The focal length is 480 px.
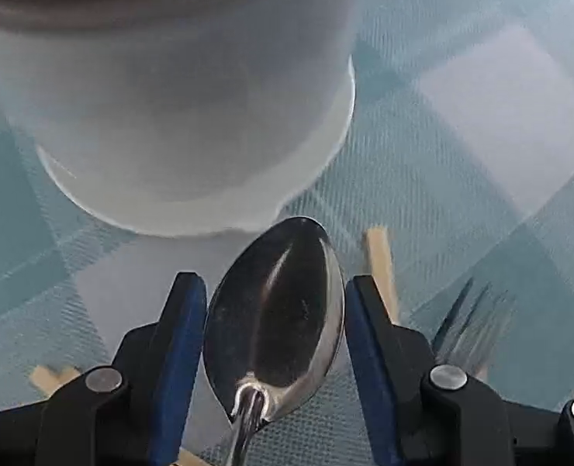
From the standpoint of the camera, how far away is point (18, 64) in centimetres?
7.7

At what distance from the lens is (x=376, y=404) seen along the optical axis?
86mm

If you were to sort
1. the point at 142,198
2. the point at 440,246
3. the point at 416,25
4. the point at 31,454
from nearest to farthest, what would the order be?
the point at 31,454
the point at 142,198
the point at 440,246
the point at 416,25

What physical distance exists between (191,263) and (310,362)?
0.239ft

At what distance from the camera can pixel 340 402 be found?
0.15 meters

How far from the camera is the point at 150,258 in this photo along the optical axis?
165mm

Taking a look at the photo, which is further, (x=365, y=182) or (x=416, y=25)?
(x=416, y=25)

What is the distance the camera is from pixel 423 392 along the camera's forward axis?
0.08 metres

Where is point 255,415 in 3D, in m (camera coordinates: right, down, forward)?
(-0.006, 0.038, 0.095)

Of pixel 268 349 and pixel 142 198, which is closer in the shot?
pixel 268 349

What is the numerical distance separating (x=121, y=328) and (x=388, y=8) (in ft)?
0.60

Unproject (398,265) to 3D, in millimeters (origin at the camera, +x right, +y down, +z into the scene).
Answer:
(40, 12, 170)

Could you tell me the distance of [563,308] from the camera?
167 millimetres

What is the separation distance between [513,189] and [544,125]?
0.04m

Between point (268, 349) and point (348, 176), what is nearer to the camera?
point (268, 349)

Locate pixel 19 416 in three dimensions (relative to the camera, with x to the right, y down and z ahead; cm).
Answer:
(-4.8, 3.6, 7.4)

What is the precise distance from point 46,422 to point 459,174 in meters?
0.17

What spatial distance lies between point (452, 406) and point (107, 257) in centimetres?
13.0

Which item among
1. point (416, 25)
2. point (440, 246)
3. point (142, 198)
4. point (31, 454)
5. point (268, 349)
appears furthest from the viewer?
point (416, 25)

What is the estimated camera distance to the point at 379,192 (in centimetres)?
17.8

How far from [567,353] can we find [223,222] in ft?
0.46

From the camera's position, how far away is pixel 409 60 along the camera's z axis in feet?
0.65

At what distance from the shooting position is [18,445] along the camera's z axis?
0.07 m
